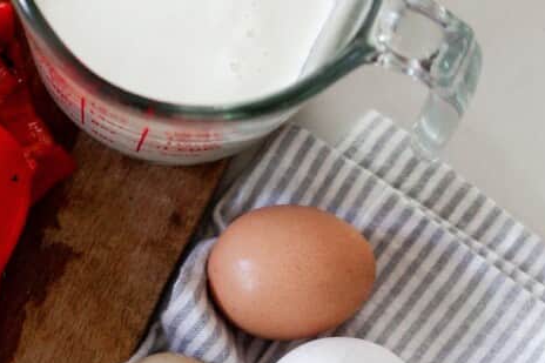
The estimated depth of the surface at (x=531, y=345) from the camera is 27.2 inches.
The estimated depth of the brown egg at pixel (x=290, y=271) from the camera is 25.8 inches.
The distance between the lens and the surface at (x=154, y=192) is 27.1 inches.
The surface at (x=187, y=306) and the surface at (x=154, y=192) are 1.7 inches apart.
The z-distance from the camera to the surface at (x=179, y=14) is 25.4 inches.
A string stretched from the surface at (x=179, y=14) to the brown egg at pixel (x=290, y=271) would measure 3.7 inches.
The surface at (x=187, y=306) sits 26.6 inches from the camera.
